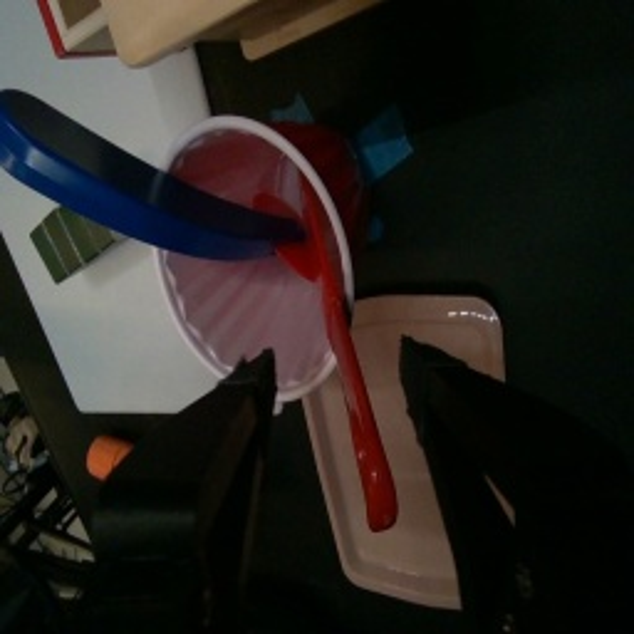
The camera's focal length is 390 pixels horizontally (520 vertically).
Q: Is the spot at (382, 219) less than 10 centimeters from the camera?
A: no
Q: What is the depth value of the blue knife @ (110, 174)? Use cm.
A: 13.4 centimeters
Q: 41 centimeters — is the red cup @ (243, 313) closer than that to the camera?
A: yes
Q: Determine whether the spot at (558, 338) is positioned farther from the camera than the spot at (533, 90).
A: yes
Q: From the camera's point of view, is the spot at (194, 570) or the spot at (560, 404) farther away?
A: the spot at (560, 404)
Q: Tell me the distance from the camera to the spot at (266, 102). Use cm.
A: 26.1 centimeters
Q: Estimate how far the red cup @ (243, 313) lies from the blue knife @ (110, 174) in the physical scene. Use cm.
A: 9.0 centimeters
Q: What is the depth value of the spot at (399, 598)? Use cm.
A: 36.5 centimeters
